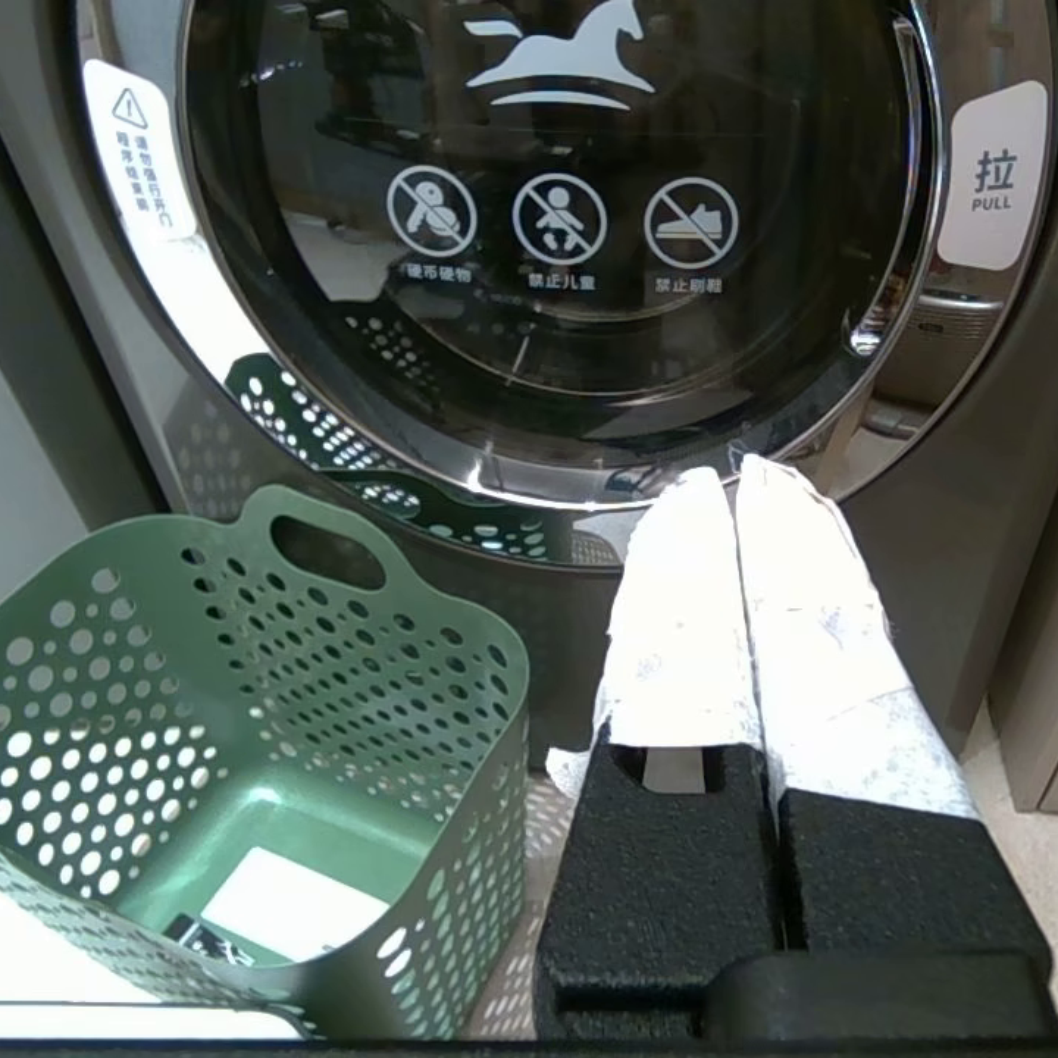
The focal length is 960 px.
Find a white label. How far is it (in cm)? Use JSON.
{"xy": [998, 127], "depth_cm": 48.6}
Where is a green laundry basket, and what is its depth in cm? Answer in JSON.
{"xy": [209, 744], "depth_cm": 86.3}
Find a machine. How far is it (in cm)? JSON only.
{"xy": [515, 254], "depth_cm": 56.1}
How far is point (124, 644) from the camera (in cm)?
76.5
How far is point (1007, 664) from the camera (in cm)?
89.3
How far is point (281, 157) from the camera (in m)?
0.532
